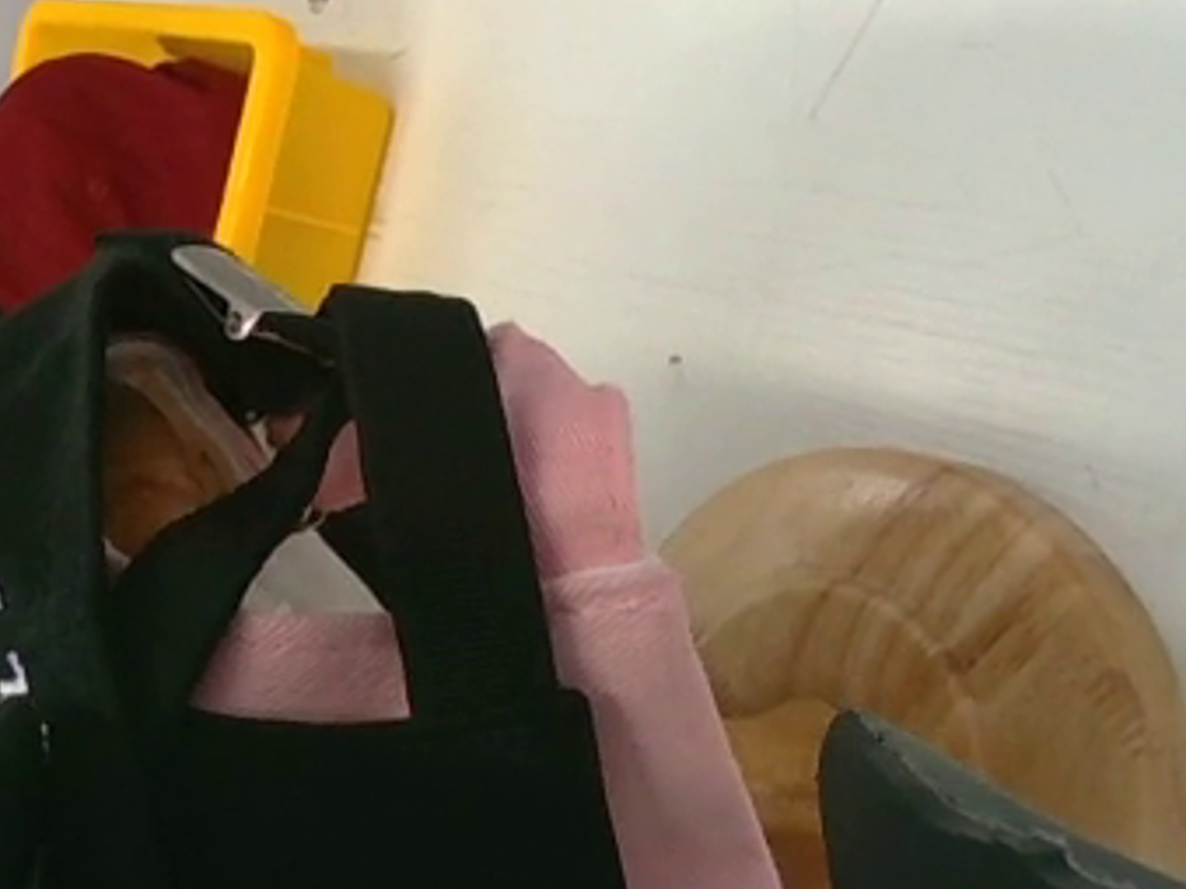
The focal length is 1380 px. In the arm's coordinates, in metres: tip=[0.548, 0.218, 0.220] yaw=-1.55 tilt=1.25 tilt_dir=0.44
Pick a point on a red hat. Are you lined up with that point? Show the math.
Red hat: pixel (92, 145)
Going straight down, the gripper lands at: (453, 738)
Offset right in the image: about -0.358 m
Offset up in the image: about 0.242 m
Image right, in the arm's axes = (cos(yaw), sin(yaw)) = (cos(-1.55), sin(-1.55)) = (0.021, -1.000)
Image up, in the arm's axes = (-sin(yaw), cos(yaw)) = (1.000, 0.021)
Move = offset right * image right + offset up * image up = -0.358 * (0.021, -1.000) + 0.242 * (1.000, 0.021) = (0.234, 0.363) m
Goal = tip + move = (0.548, 0.218) + (0.234, 0.363) = (0.782, 0.581) m
Distance to move = sqrt(0.234^2 + 0.363^2) = 0.432 m
Lined up (within 0.02 m)? 0.432 >= 0.02, so no
